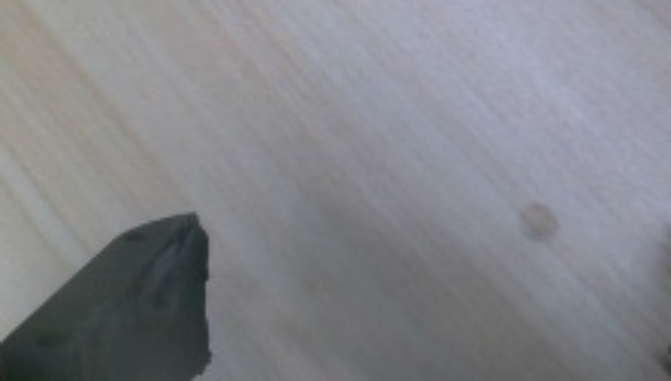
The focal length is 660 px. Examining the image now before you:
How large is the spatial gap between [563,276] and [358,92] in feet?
0.159

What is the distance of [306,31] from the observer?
12.4cm

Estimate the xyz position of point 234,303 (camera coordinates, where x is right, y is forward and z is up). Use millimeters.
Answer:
(-18, 119, -20)

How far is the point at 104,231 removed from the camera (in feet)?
0.419

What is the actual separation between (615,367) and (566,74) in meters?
0.049

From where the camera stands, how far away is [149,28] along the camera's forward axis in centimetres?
13.3

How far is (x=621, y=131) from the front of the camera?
10.6 cm

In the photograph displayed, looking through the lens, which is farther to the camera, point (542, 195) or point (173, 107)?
point (173, 107)

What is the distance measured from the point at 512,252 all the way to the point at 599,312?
1.7cm

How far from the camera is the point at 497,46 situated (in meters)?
0.114

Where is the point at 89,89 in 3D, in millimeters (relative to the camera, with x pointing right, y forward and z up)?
(-48, 134, 20)

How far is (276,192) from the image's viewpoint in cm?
12.0

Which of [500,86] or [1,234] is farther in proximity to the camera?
[1,234]

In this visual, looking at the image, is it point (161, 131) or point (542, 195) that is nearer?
point (542, 195)

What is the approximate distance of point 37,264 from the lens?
13.0 centimetres

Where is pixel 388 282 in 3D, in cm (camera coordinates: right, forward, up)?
(0.9, 11.2, -1.6)

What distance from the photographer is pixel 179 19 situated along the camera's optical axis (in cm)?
13.1

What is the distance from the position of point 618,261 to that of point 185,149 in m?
0.080

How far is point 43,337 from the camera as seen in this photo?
0.067 meters
